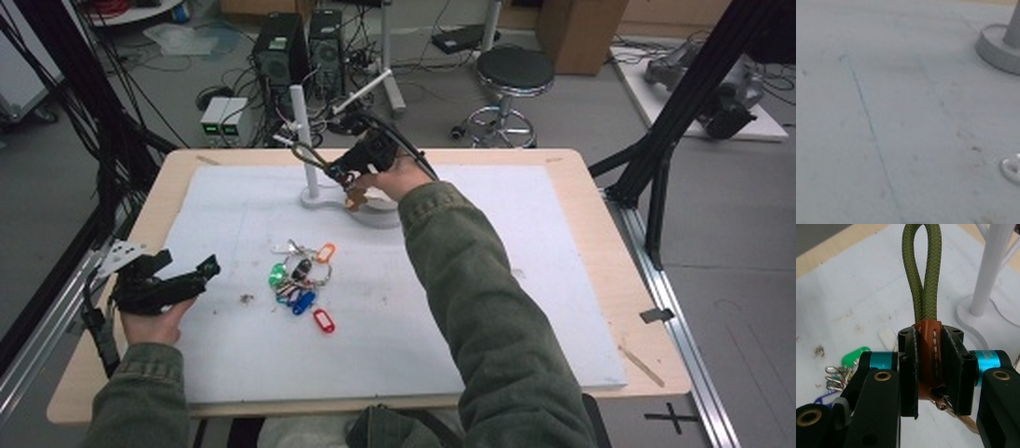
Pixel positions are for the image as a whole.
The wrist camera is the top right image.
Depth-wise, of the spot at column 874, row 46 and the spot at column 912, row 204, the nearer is the spot at column 912, row 204.
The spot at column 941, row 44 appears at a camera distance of thirty-five centimetres.
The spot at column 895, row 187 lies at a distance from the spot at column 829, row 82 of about nine centimetres.
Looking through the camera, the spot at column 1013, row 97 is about thirty-one centimetres away.
